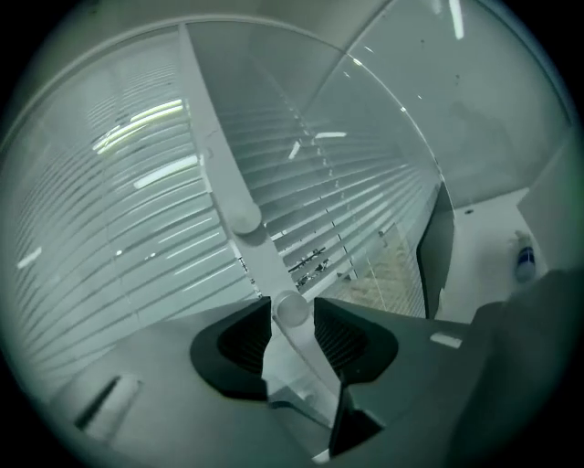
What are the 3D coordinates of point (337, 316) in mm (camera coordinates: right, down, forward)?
(25, 46, 66)

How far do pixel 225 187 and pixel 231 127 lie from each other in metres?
0.118

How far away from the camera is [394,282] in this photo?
226 millimetres

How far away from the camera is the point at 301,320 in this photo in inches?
4.42

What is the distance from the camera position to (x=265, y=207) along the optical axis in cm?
16.4

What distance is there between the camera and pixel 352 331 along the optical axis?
0.053 meters

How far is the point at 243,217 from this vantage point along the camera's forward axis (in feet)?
0.401

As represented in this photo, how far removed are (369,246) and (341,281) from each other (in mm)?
84

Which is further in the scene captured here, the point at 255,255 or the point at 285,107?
the point at 285,107

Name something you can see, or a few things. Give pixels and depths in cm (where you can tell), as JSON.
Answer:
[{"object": "clear tilt wand", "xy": [295, 314]}, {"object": "white frame post", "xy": [214, 137], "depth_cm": 13.2}]

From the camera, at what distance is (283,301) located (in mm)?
112

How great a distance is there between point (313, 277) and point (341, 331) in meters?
0.108

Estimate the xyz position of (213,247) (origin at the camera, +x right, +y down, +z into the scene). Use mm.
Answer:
(-84, 17, 135)

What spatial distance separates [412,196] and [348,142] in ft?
0.894

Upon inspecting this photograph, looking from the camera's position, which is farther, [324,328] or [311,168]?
[311,168]

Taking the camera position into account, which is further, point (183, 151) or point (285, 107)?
point (285, 107)

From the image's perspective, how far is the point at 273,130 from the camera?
0.191 meters

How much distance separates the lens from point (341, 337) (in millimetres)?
60
